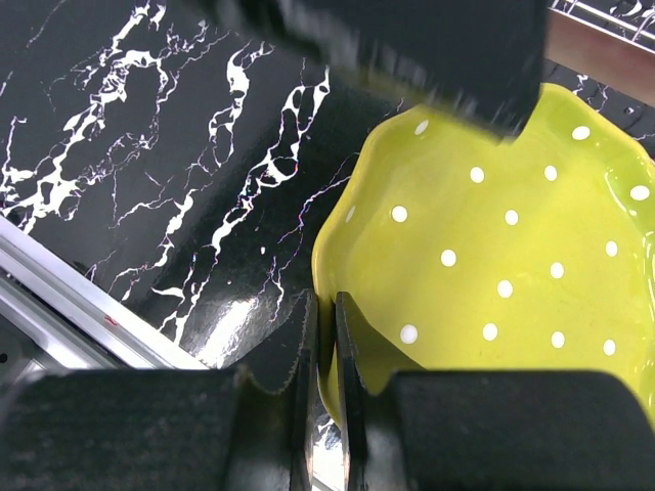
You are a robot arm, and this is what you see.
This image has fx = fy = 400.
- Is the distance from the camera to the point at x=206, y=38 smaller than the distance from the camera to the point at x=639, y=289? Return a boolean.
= False
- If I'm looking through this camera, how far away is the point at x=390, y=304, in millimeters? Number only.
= 162
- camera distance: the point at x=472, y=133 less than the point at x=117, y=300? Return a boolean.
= True
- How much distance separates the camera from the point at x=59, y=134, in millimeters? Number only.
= 292
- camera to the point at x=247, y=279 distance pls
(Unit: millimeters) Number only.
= 261
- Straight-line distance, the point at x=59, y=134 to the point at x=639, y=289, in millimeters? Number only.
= 379
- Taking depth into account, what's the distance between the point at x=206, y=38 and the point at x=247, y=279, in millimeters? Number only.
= 185
